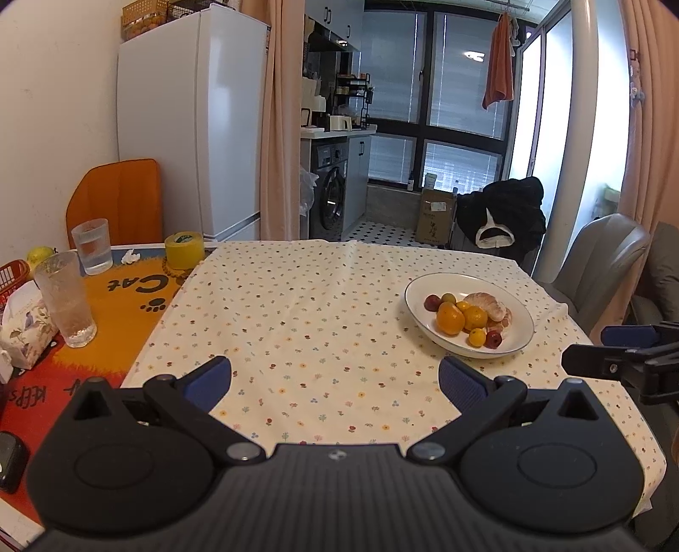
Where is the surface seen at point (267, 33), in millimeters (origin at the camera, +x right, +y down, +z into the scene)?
(-290, -1033, 980)

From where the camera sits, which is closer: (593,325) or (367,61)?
(593,325)

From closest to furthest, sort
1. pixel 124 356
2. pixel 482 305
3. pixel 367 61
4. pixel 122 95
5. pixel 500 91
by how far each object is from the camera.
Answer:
1. pixel 124 356
2. pixel 482 305
3. pixel 122 95
4. pixel 500 91
5. pixel 367 61

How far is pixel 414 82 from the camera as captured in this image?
240.9 centimetres

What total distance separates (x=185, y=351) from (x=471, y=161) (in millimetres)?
2899

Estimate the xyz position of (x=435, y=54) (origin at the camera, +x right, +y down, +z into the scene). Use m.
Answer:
(0.880, -2.062, 2.194)

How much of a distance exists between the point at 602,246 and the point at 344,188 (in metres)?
1.75

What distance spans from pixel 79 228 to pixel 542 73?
240.0 cm

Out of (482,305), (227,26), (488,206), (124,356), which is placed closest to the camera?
(124,356)

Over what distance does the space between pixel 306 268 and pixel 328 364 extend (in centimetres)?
24.9

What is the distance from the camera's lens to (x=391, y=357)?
1.291 ft

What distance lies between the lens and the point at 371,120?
8.850ft

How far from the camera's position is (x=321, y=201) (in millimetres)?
1890

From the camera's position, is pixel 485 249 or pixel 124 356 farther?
pixel 485 249

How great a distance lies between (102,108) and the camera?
0.87 meters

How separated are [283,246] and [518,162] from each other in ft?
7.49

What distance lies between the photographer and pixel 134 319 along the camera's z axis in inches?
16.31

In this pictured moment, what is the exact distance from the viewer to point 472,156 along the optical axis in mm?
2553

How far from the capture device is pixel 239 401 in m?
0.31

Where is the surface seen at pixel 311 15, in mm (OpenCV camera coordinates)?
(-155, -1598, 1369)

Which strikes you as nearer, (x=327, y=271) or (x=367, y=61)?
(x=327, y=271)

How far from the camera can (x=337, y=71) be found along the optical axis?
2.48m

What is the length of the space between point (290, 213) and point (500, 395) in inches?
56.46
